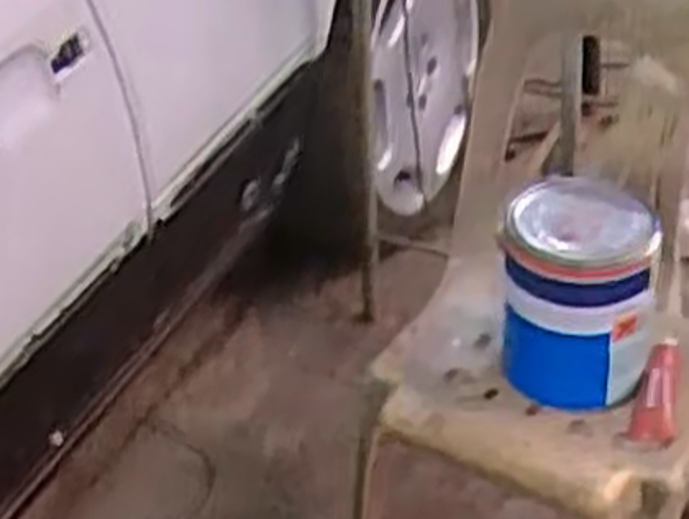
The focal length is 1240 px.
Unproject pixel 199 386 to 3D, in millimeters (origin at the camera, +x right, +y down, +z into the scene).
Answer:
(-216, 189, 1838)

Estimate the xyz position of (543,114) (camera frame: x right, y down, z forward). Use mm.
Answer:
(361, -264, 2285)

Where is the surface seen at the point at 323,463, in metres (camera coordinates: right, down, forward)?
(-0.029, 0.292, 1.774)

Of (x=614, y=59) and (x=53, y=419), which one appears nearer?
(x=53, y=419)

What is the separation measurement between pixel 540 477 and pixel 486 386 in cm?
15.7

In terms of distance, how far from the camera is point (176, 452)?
1.721 metres

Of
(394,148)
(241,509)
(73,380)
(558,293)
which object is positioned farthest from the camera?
(394,148)

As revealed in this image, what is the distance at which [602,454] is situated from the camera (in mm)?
1324

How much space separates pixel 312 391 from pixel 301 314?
15.0 centimetres

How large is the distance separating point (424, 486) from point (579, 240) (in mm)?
538

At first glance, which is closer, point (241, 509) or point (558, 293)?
point (558, 293)

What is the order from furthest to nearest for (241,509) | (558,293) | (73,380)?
(241,509) > (73,380) > (558,293)

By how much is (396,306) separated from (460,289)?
50.2cm

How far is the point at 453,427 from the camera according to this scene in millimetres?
1323

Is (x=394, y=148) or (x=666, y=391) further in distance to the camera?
(x=394, y=148)

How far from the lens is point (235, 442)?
1757mm

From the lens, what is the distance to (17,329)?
3.998 ft

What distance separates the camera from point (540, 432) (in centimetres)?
133.8

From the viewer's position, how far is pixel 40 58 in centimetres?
124.3

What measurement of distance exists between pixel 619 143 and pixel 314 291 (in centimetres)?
68.1

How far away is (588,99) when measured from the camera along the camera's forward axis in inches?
85.99

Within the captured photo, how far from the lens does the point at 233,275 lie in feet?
6.056

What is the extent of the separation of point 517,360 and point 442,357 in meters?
0.099
